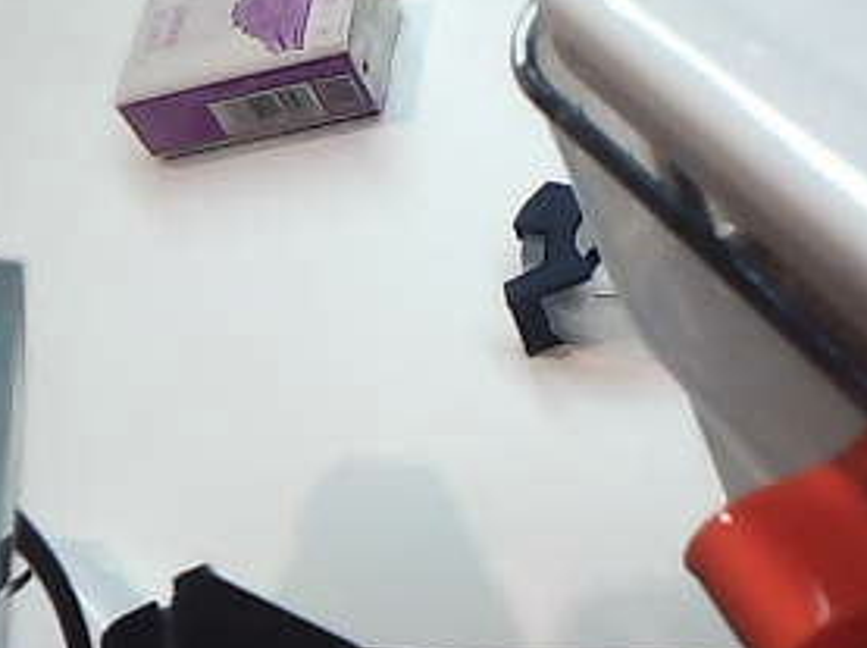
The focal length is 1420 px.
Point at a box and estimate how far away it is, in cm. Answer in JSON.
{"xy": [264, 48], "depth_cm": 39.5}
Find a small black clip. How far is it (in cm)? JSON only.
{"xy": [549, 214], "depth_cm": 32.7}
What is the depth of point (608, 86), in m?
0.138
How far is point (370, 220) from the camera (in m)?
0.378
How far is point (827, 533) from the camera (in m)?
0.119
